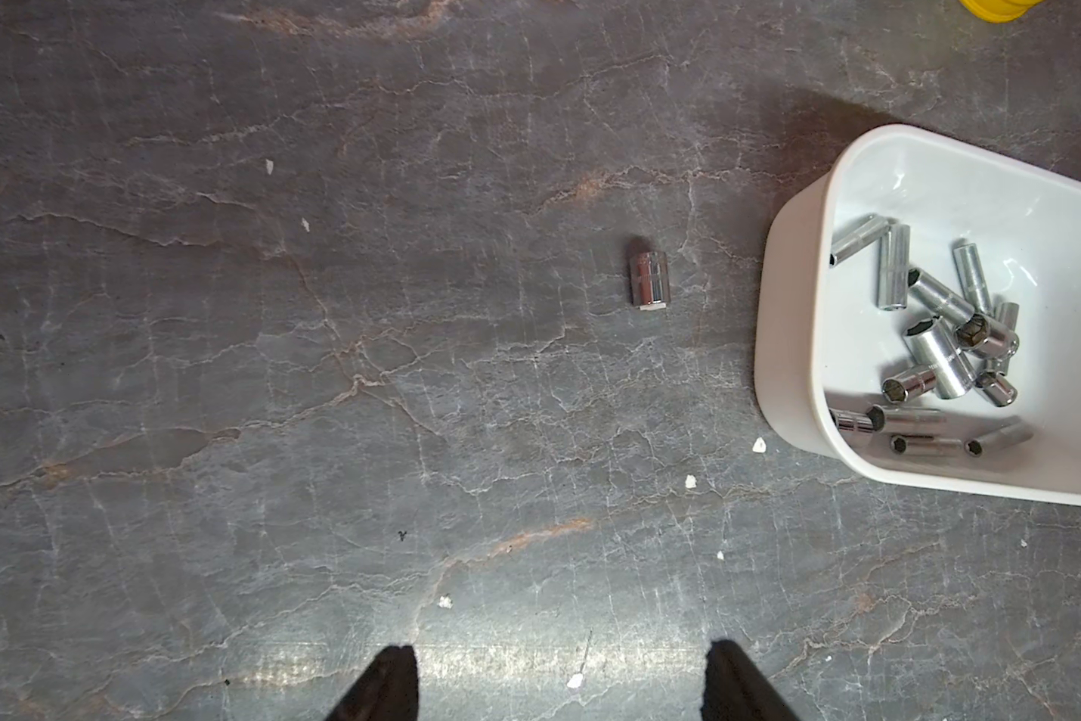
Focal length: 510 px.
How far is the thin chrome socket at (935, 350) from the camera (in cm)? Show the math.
Physical size ~ 5.0 cm
Edge pixels: (921, 321), (959, 396)
Size in pixels = sqrt((959 - 921)**2 + (396 - 321)**2) = 84 px
Depth = focal length * physical size / size in pixels = 510 * 5.0 / 84 = 30.4 cm
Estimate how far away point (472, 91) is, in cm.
26.2
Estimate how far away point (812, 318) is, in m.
0.23
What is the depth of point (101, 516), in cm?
21.6
